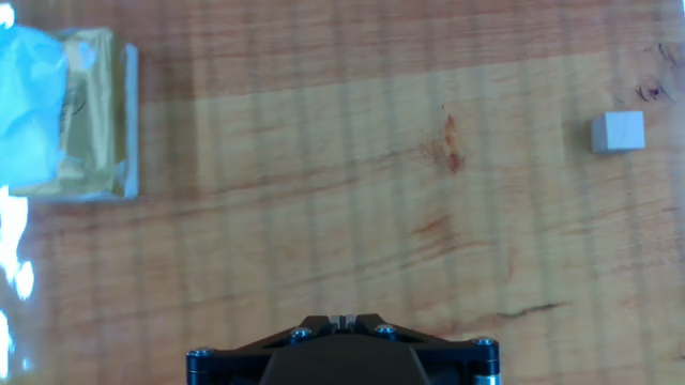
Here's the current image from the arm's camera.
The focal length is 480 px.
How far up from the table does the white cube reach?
3.0cm

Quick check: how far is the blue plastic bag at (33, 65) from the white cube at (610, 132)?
46.4cm

